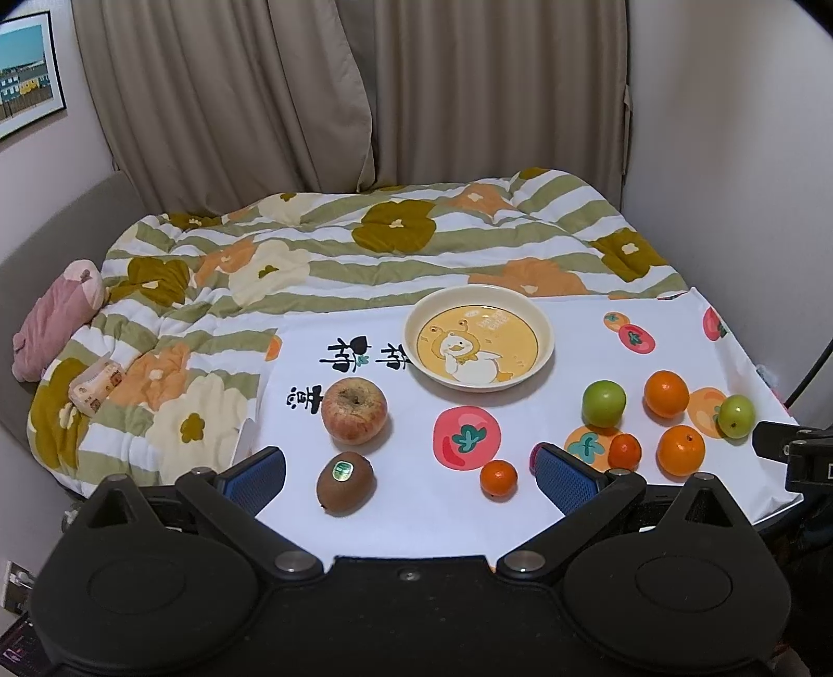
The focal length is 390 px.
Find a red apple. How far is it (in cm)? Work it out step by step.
Location: (354, 408)
Endpoints: (329, 434), (377, 386)
Size in pixels = sqrt((377 - 329)^2 + (434 - 386)^2) = 68 px
Actual size: about 7.1 cm
Depth = focal length * actual size / size in pixels = 390 * 7.1 / 68 = 40.7 cm
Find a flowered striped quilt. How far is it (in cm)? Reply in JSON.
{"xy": [201, 290], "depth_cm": 101.3}
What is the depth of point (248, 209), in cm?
139.0
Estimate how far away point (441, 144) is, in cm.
131.6
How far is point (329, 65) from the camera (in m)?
0.95
